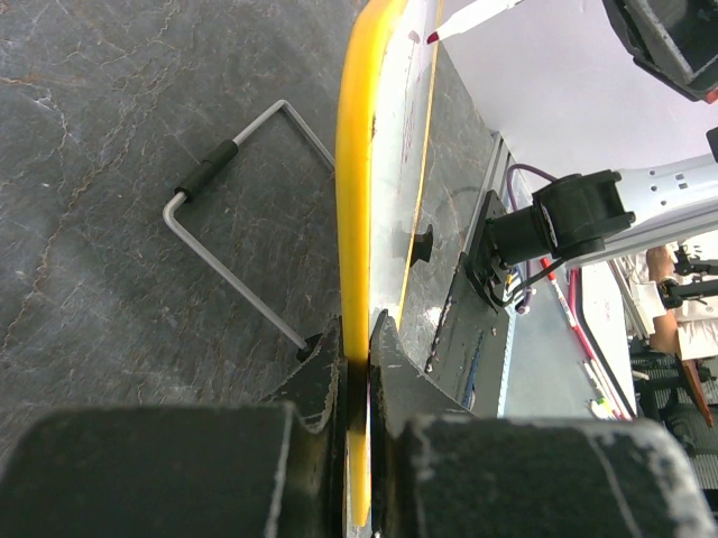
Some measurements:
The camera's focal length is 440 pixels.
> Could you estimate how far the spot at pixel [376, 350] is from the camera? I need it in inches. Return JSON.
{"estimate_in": 4.2}
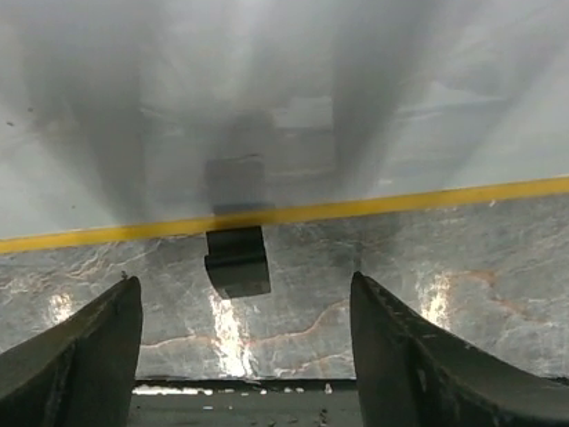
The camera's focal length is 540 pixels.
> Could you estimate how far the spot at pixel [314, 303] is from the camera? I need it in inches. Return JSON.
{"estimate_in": 6.4}
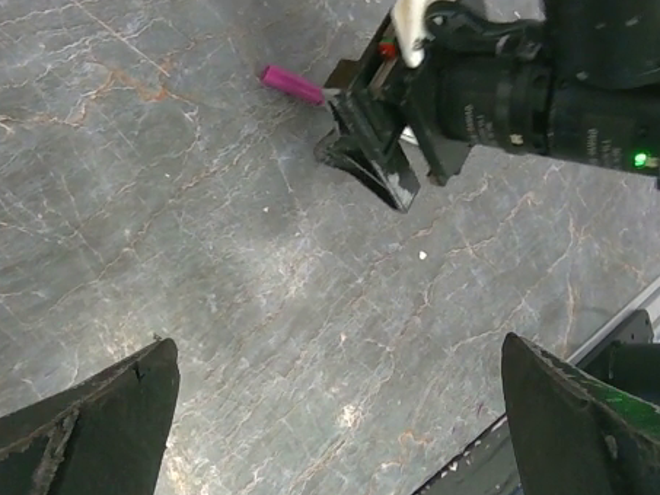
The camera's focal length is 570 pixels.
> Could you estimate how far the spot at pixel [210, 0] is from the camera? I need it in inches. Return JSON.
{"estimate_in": 13.7}
